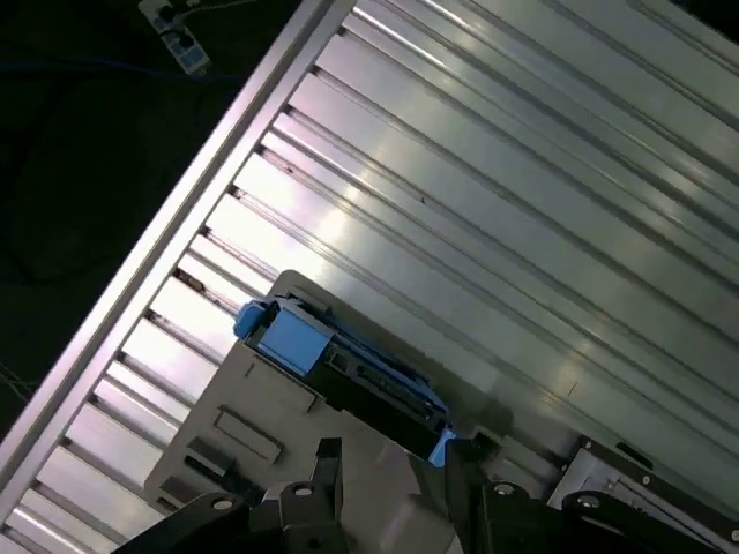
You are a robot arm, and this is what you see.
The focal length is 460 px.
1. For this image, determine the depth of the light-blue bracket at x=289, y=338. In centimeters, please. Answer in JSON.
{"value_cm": 20.7}
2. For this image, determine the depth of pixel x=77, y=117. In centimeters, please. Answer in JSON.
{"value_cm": 117.9}
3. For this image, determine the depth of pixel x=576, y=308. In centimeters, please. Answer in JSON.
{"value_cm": 37.4}
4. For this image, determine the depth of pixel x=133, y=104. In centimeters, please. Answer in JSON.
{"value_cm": 118.7}
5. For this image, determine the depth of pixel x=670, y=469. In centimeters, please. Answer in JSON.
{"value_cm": 37.1}
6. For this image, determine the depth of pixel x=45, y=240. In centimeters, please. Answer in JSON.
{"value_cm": 117.8}
